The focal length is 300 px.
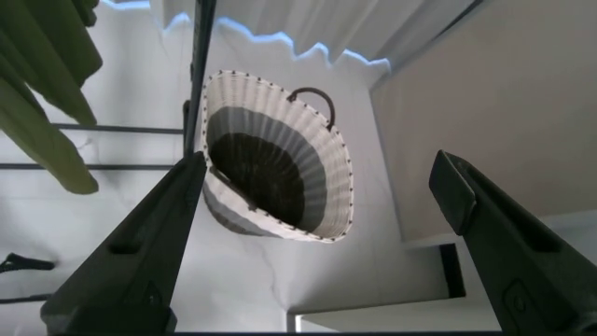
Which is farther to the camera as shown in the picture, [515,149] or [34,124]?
[515,149]

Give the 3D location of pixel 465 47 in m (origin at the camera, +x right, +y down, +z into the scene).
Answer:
(0.662, -0.462, 1.161)

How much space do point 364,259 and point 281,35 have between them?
109.9cm

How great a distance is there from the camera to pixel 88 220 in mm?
967

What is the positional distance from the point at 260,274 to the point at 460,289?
0.900 m

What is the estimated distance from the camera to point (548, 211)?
88.4 centimetres

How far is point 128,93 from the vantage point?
44.73 inches

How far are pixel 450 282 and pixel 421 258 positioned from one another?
173 mm

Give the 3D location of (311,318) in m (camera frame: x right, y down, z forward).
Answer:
(0.053, 0.495, 0.973)

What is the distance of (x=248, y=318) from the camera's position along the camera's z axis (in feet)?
3.434

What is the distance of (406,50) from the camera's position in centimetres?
155.6

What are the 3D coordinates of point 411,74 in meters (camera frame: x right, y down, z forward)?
(0.537, -0.422, 1.380)

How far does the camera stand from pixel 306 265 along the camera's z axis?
117.7cm

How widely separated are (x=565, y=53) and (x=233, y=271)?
125.0cm

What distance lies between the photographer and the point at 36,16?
0.481 meters

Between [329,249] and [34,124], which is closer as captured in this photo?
[34,124]

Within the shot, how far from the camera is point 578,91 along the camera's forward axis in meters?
0.834

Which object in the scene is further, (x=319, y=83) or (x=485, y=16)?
(x=319, y=83)

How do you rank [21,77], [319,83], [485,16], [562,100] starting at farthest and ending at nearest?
[319,83] > [485,16] > [562,100] > [21,77]

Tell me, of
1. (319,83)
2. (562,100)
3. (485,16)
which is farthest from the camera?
(319,83)

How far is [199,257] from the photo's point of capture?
41.43 inches

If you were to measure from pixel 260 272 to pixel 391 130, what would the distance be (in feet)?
2.931

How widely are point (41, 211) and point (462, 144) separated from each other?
1.457 metres
